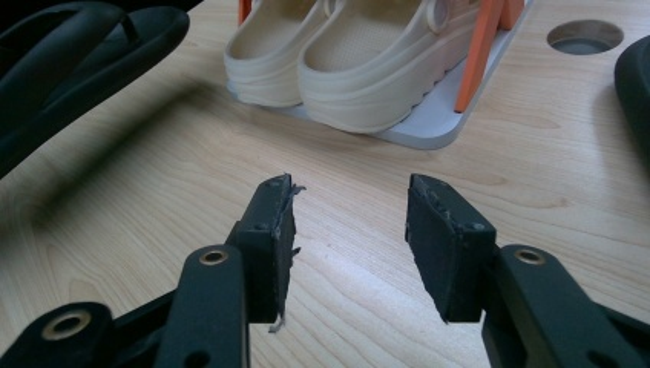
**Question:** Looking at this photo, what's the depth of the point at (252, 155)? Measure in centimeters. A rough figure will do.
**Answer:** 29 centimeters.

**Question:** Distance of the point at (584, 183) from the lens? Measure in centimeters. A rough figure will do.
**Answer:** 19 centimeters.

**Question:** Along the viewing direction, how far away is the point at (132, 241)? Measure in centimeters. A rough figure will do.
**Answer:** 27 centimeters.

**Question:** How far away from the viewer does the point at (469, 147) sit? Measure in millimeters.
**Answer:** 231 millimeters.

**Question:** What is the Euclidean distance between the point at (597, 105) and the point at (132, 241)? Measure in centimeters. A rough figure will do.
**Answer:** 36 centimeters.

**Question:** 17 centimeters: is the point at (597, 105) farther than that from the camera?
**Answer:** Yes.

